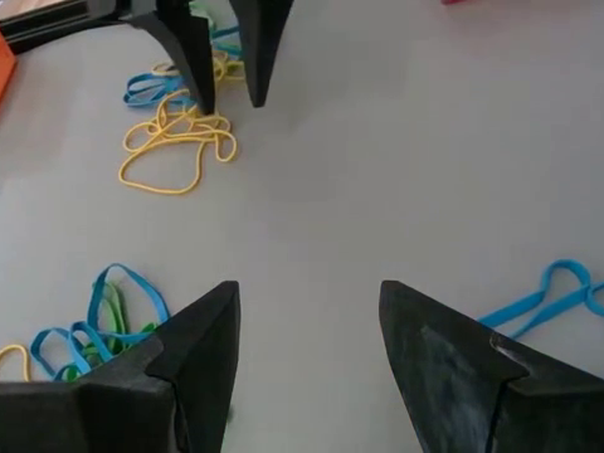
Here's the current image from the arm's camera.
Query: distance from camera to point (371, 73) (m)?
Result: 0.327 meters
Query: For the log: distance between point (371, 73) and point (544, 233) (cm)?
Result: 17.6 centimeters
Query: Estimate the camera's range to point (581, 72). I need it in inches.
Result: 11.1 inches
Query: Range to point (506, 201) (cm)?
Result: 24.3 centimeters
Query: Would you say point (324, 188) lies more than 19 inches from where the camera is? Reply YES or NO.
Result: NO
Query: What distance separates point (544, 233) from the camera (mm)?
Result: 228 millimeters
